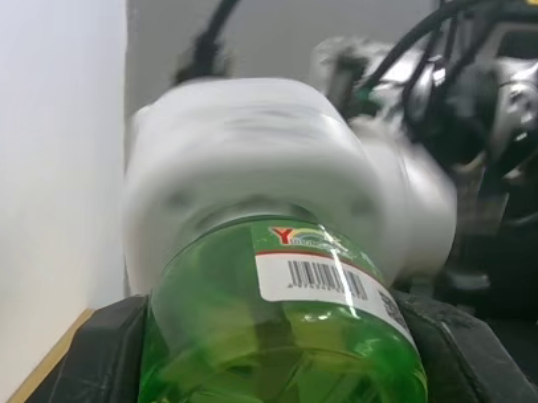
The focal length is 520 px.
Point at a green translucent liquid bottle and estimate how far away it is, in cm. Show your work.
Location: (284, 385)
Endpoints: (145, 347), (423, 373)
Span in the image = √((423 − 145)² + (373 − 347)²) = 279 px
Actual span ≈ 4.0 cm
Depth = focal length × actual span / span in the image = 520 × 4.0 / 279 = 7.5 cm
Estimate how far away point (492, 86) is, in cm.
27.7
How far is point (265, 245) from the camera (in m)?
0.081
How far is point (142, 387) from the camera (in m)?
0.074
